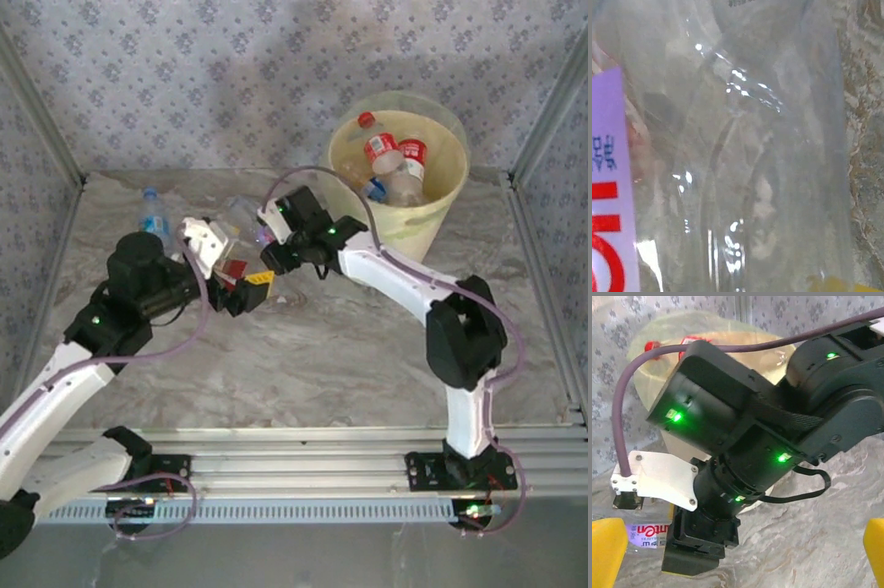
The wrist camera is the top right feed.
Q: Along the viewing direction, how far away is the spot at [861, 126] (cm)?
A: 27.4 cm
Q: Along the viewing direction, how far away is the spot at [881, 95] (cm)?
A: 28.3 cm
Q: Along the viewing direction, how far away is the spot at [859, 108] (cm)?
A: 27.8 cm
Q: Along the viewing direction, how far away is the spot at [858, 230] (cm)?
A: 24.9 cm
